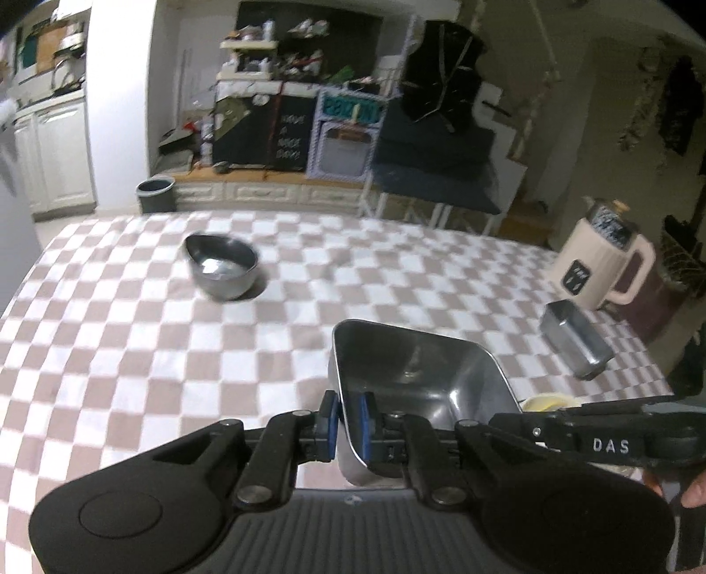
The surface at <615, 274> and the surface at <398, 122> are 1.609 metres apart.
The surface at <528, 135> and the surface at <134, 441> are 2.642 metres apart.
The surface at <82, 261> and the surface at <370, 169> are 1.722 metres apart.
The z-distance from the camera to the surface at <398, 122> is 1.674 metres.
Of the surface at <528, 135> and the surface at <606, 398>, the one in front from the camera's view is the surface at <606, 398>.
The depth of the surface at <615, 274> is 0.505 metres.
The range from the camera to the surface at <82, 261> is 0.376 metres.
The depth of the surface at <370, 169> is 1.803 metres.
